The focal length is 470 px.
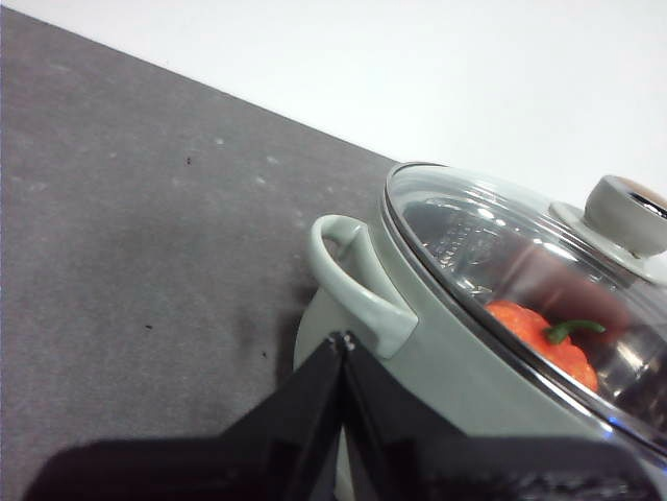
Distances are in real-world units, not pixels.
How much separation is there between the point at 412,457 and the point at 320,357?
0.187ft

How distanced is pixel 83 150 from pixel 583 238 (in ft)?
1.297

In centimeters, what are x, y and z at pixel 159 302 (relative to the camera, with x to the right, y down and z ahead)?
(-11.7, 3.3, 30.7)

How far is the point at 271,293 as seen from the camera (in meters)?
0.365

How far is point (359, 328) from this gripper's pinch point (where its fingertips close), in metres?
0.090

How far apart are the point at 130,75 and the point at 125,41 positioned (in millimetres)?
95

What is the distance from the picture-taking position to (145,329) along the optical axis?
284 millimetres

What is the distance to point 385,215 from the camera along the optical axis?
23.6 centimetres

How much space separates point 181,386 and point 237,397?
0.103 ft

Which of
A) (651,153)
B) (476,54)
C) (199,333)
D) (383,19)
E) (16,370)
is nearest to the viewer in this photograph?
(16,370)

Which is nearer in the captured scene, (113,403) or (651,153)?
(113,403)

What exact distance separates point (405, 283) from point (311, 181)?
0.399 meters

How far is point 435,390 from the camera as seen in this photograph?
0.631 feet

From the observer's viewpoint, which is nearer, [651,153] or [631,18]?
[631,18]

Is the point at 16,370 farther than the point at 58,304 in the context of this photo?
No

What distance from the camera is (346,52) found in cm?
71.8

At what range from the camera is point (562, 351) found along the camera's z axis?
0.278 metres

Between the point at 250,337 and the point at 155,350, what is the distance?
63 millimetres

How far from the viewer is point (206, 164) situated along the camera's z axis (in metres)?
0.498

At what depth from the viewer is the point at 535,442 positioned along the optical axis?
0.186ft

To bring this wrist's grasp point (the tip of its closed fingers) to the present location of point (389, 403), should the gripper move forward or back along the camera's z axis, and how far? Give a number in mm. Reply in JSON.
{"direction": "back", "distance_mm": 43}

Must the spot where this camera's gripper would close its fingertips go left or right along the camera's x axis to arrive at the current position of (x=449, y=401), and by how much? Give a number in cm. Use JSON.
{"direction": "right", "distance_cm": 4.3}

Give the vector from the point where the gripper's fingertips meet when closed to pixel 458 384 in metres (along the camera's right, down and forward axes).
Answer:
(0.046, 0.025, 0.053)

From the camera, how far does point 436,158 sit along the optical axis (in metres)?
0.842

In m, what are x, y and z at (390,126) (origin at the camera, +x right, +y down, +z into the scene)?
(0.082, -0.209, 0.796)

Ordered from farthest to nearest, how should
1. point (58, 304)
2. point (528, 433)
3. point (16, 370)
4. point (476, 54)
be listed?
point (476, 54) > point (58, 304) > point (16, 370) > point (528, 433)

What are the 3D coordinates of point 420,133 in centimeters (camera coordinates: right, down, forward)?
(13.5, -20.2, 81.0)
